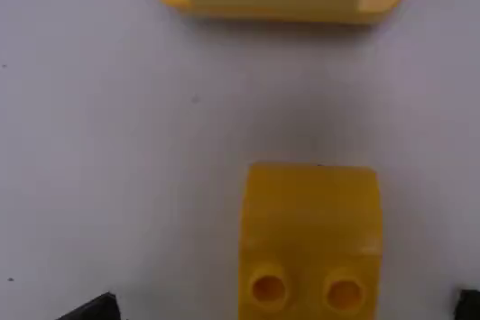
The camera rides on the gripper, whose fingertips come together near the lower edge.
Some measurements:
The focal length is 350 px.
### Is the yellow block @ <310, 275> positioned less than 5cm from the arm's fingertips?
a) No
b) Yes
b

